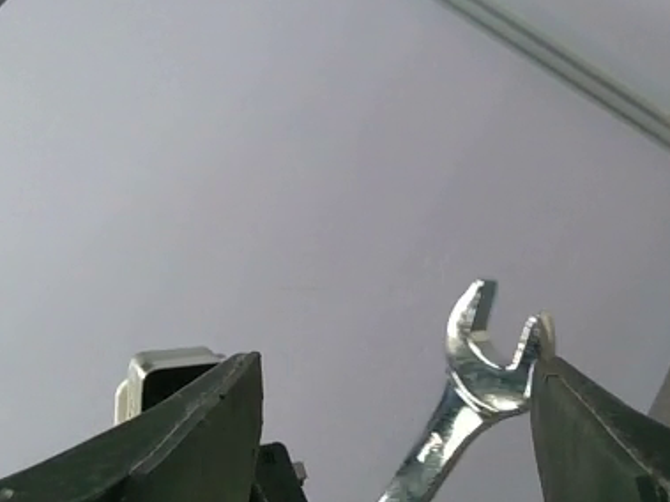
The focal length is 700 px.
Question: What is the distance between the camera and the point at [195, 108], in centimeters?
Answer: 89.1 centimeters

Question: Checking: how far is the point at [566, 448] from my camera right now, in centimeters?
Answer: 11.2 centimeters

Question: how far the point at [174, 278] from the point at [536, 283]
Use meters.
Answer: 0.442 meters

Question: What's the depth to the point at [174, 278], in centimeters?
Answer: 83.5 centimeters

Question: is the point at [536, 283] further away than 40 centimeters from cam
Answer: yes

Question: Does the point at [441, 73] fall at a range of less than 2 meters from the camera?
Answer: yes

